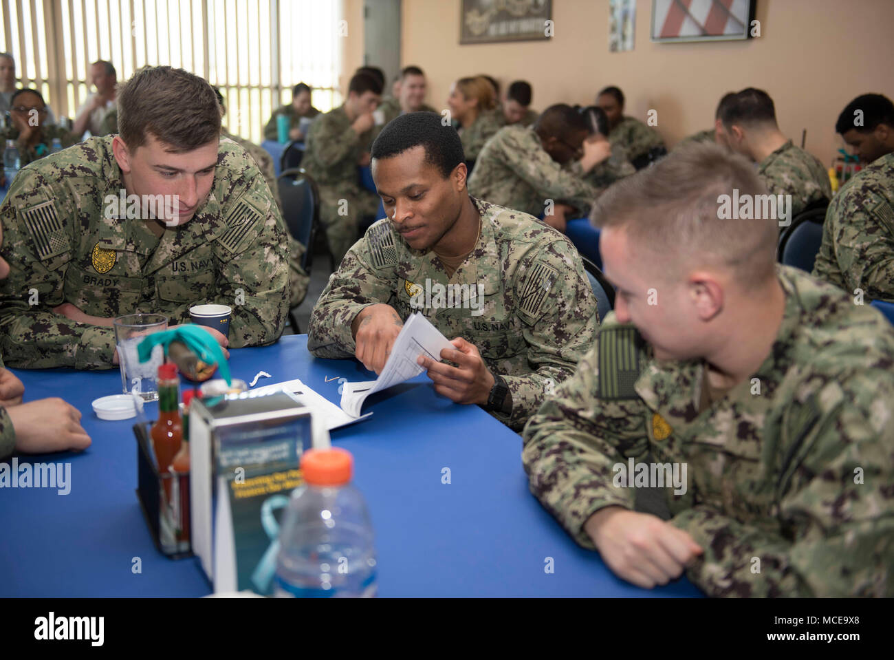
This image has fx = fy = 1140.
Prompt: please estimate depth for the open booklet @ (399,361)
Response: ~1576 mm

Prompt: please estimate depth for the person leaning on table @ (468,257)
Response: ~1912 mm

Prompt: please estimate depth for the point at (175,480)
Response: ~1208 mm

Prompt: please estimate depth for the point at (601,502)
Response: ~1280 mm

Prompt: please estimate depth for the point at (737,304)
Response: ~1234 mm

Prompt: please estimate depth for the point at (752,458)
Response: ~1277 mm

